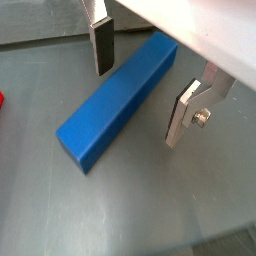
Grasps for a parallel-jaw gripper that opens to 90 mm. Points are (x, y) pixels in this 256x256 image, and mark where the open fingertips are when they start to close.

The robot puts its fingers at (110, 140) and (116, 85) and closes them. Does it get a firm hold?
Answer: No

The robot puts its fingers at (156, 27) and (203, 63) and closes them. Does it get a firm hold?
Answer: No

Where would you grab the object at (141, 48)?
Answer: [[107, 74], [155, 112]]

